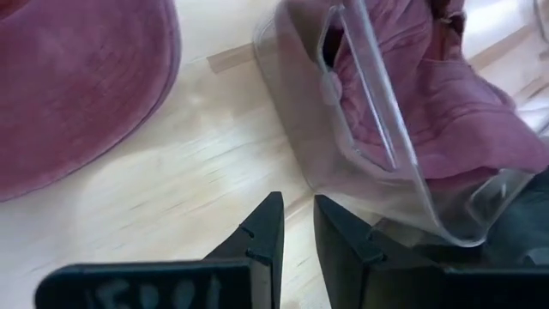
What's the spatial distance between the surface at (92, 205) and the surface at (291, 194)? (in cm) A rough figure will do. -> 12 cm
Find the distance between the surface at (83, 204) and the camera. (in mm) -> 149 mm
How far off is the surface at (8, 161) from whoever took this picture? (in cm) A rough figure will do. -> 12 cm
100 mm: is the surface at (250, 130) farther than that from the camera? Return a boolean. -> true
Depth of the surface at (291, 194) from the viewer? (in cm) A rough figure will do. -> 21 cm
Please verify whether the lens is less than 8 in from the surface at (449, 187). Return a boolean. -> true
